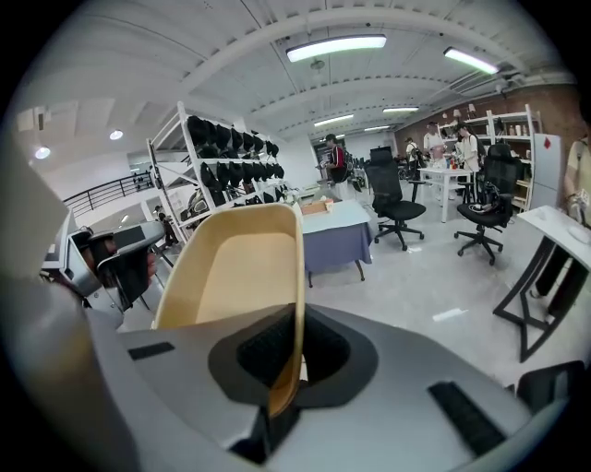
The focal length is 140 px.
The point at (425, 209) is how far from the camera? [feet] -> 4.2
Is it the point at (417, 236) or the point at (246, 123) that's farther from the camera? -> point at (246, 123)
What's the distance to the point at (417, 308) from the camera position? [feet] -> 2.7
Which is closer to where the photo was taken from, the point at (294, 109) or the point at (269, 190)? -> point at (269, 190)
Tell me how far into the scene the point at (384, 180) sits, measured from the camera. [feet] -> 5.3
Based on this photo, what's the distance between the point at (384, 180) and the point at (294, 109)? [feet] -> 10.7
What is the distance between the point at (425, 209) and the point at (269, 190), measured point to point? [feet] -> 7.1
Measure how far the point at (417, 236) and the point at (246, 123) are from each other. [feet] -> 12.7
